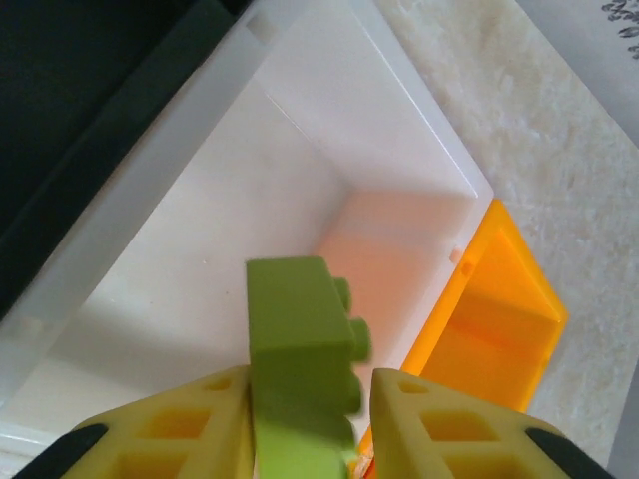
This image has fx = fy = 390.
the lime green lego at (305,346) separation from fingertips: 26 millimeters
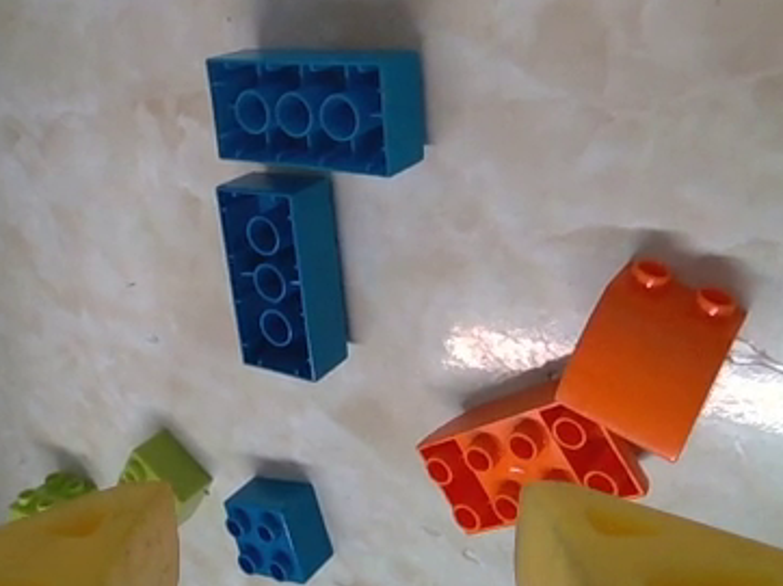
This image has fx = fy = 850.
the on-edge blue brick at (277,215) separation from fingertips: 180 millimeters
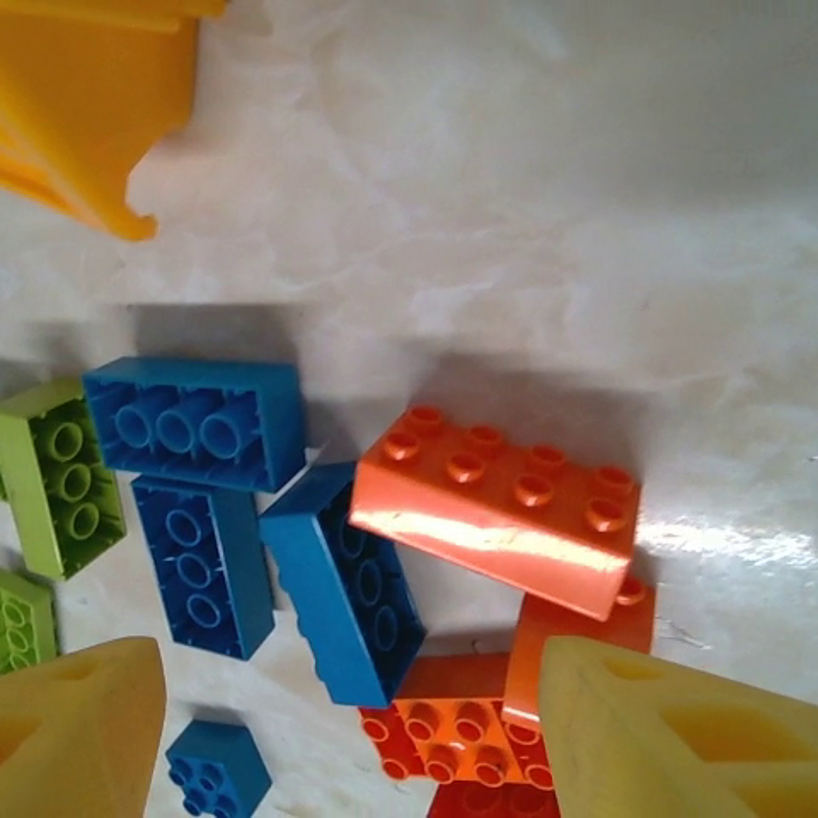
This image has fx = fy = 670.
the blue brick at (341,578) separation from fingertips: 84 millimeters
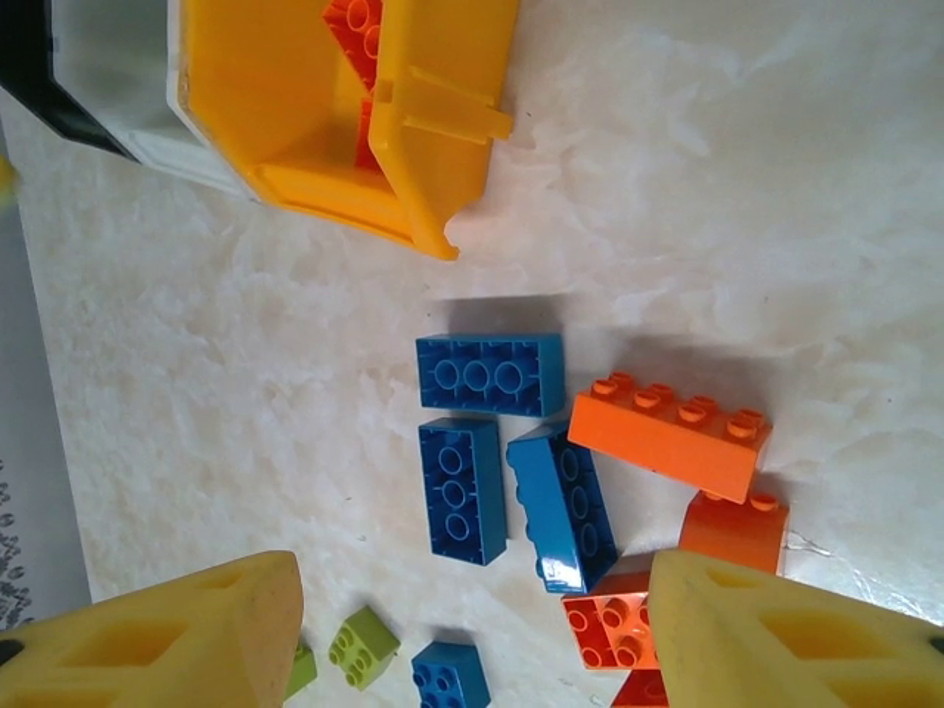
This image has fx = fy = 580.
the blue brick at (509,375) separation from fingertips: 155 millimeters
